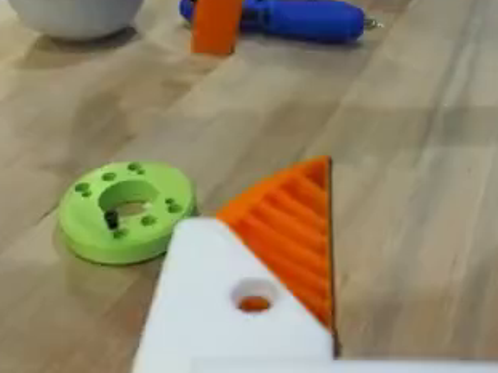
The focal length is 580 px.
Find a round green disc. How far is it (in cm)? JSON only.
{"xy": [127, 202], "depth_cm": 41.3}
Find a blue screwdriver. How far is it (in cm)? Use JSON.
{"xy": [293, 18], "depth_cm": 62.9}
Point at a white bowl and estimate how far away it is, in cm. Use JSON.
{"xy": [84, 13], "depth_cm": 57.1}
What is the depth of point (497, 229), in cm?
41.9
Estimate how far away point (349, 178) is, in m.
0.458
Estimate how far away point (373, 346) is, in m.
0.334
